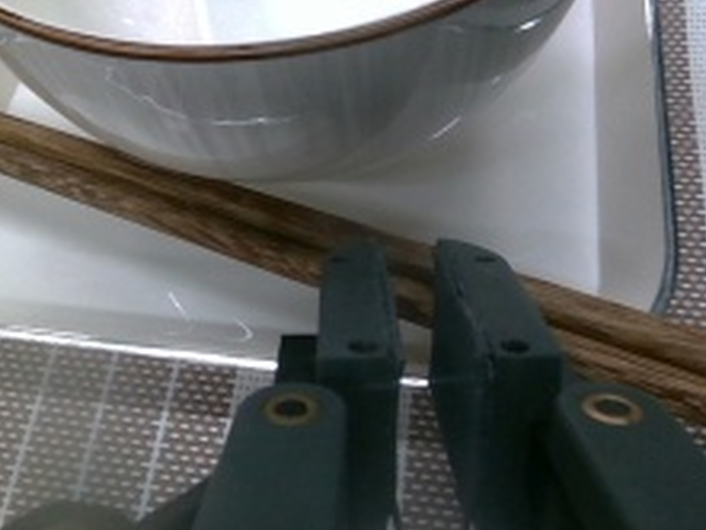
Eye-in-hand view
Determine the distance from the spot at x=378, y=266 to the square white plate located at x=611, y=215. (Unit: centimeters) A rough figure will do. 7 centimeters
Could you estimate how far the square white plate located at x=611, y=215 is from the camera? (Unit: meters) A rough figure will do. 0.14 meters
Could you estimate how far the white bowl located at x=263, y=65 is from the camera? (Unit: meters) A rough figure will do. 0.08 meters
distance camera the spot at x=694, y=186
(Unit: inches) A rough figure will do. 6 inches
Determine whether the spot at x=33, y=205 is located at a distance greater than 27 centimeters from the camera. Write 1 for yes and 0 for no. 0
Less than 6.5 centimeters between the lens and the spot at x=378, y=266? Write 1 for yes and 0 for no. 0
